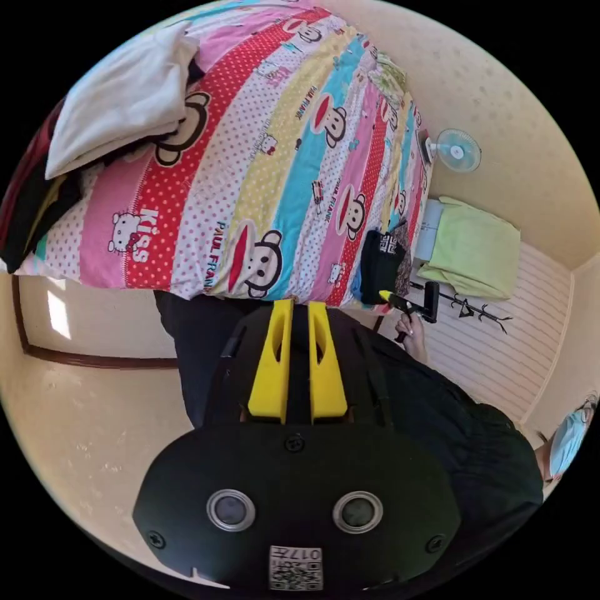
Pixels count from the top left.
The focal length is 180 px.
From where the camera stands, is the point at 310,287 or the point at 179,295 closer?
The point at 179,295.
How far is the point at 380,229 from me, looking through this camera?
Around 31.7 inches.
From the viewpoint of this shot, is the point at 194,181 under 6 inches away? Yes or no?
No.
Work out how far the point at 210,164 is from the camera's viewpoint.
Around 11.1 inches.
